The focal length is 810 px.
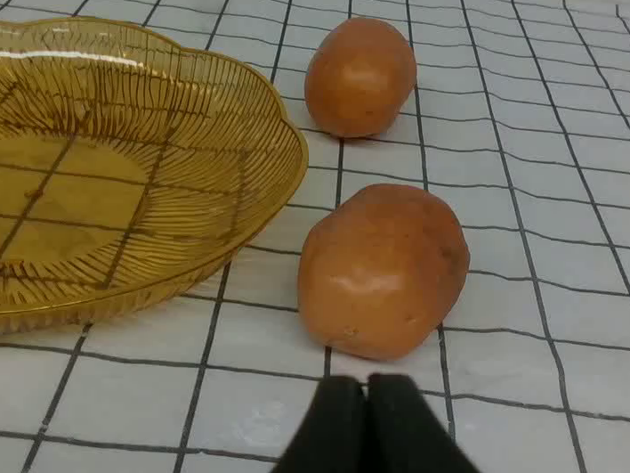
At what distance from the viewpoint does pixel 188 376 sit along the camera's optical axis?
31.0 cm

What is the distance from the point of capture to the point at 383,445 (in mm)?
94

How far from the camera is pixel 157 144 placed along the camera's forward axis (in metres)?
0.439

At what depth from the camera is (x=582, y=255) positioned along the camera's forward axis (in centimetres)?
40.1

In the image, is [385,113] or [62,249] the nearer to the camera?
[62,249]

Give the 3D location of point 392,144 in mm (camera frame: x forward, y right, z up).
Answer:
(471, 46, 54)

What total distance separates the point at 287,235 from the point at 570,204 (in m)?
0.162

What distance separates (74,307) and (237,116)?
0.571ft

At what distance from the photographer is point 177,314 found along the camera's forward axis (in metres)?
0.337

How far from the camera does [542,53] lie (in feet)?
1.994

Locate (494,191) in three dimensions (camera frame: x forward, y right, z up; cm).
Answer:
(44.2, 9.9, 2.5)

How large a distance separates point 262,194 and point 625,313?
177 millimetres

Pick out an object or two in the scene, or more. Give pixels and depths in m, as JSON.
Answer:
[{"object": "amber plate", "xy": [235, 185], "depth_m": 0.407}]

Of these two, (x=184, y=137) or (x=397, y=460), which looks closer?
(x=397, y=460)

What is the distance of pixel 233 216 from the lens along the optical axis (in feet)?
1.266

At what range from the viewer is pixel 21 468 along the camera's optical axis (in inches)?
10.68

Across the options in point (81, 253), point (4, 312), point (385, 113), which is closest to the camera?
point (4, 312)

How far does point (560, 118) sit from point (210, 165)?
0.786ft
